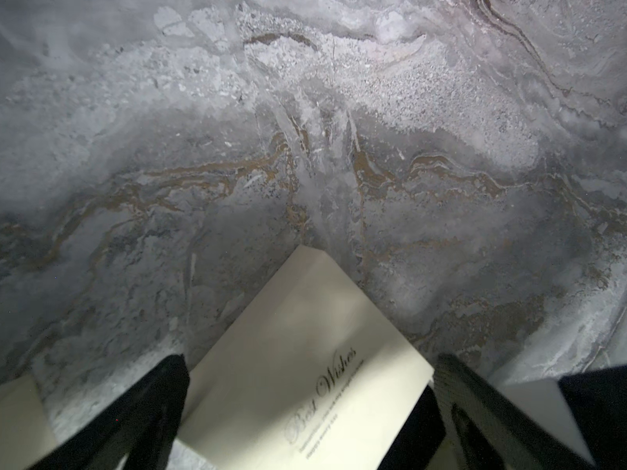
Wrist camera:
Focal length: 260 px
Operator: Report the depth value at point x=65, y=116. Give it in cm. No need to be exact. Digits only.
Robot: 10
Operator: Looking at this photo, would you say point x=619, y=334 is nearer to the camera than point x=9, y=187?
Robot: Nope
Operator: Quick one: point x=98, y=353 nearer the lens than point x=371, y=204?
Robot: Yep
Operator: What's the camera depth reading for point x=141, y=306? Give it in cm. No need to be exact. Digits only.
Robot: 12
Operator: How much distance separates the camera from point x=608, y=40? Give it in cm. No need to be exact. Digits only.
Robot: 23
